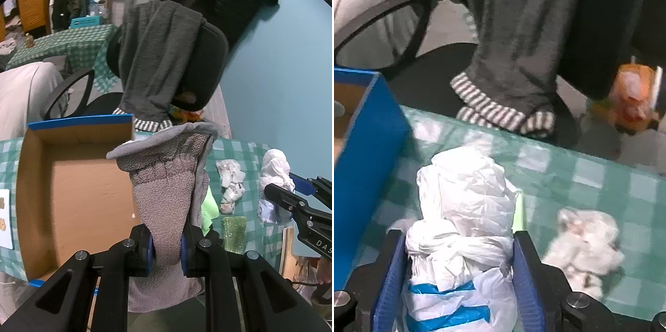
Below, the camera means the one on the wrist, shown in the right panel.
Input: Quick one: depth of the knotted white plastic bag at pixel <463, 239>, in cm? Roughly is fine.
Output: About 10 centimetres
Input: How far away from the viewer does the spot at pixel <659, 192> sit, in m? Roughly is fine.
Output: About 0.35 metres
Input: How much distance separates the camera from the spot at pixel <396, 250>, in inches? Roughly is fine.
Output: About 4 inches
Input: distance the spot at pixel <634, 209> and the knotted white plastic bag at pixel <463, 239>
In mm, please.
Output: About 300 millimetres
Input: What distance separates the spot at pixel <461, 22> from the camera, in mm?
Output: About 1480 millimetres
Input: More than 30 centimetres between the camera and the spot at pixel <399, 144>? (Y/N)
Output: Y
